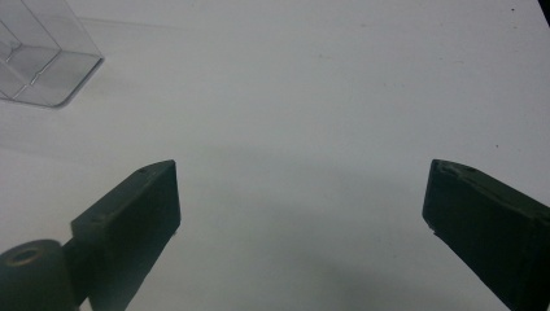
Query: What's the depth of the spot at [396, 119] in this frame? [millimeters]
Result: About 183 millimetres.
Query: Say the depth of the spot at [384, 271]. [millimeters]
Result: The depth is 135 millimetres.
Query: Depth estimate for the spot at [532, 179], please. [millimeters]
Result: The depth is 156 millimetres.
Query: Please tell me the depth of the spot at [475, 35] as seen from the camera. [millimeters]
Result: I'd estimate 224 millimetres.
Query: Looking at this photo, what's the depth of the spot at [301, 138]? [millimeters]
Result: Around 180 millimetres.
